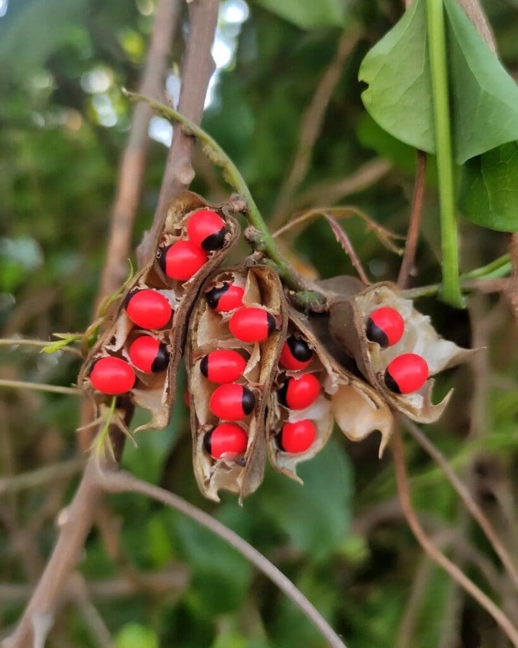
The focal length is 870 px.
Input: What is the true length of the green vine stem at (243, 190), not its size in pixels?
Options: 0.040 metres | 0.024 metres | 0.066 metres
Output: 0.040 metres
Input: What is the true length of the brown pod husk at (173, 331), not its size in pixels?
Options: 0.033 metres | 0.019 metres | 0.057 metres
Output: 0.033 metres
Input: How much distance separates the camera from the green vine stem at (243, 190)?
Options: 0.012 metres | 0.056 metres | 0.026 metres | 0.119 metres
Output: 0.119 metres
